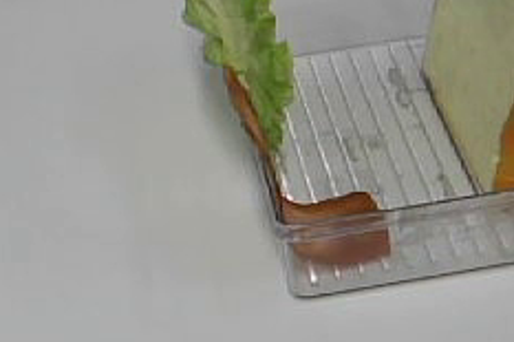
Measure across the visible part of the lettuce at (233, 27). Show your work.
Actual size ≈ 3.6 cm
Endpoints: (206, 44), (270, 6)
Apparent size = √((270 - 206)² + (44 - 6)²) = 74 px
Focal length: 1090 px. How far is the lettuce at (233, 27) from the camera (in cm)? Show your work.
Depth = focal length · actual size / apparent size = 1090 · 3.6 / 74 = 53.0 cm
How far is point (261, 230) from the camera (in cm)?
50.6
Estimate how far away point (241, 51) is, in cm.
49.8
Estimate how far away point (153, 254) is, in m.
0.50
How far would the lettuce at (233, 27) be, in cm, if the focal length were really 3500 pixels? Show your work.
Depth = focal length · actual size / apparent size = 3500 · 3.6 / 74 = 170.3 cm
